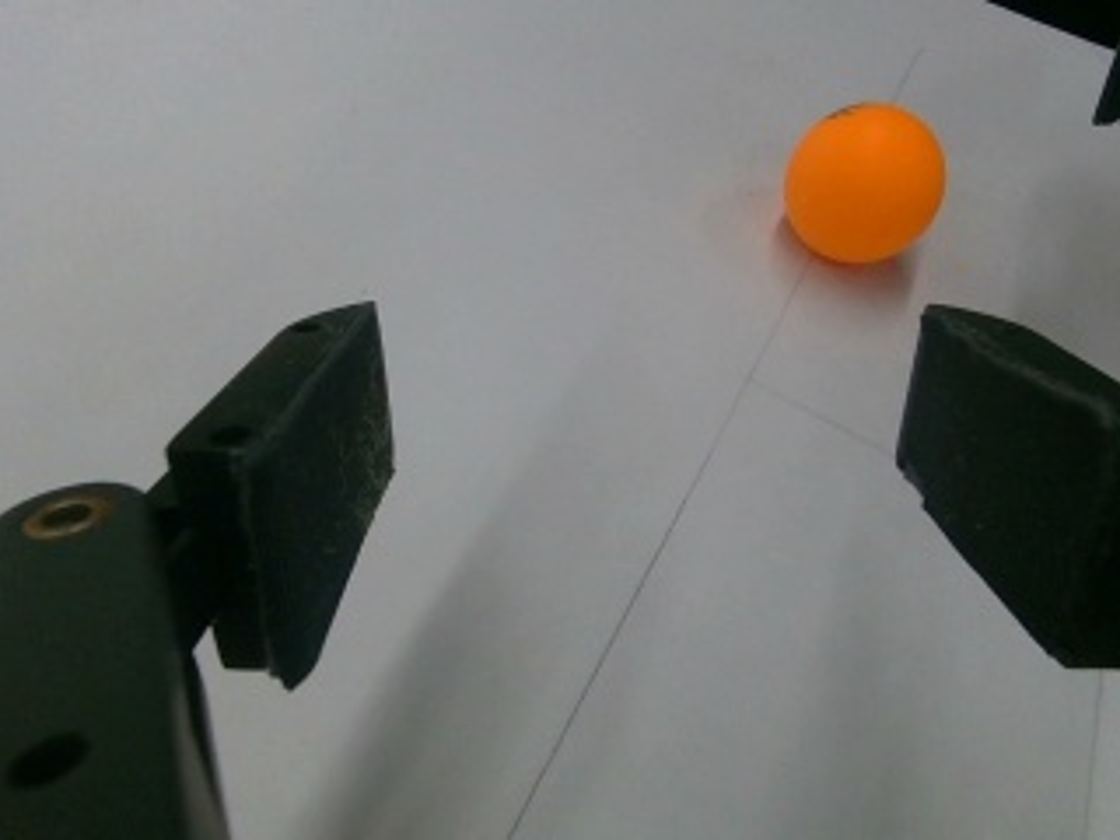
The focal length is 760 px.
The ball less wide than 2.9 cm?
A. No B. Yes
A
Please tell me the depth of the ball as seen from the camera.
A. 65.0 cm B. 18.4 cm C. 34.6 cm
B
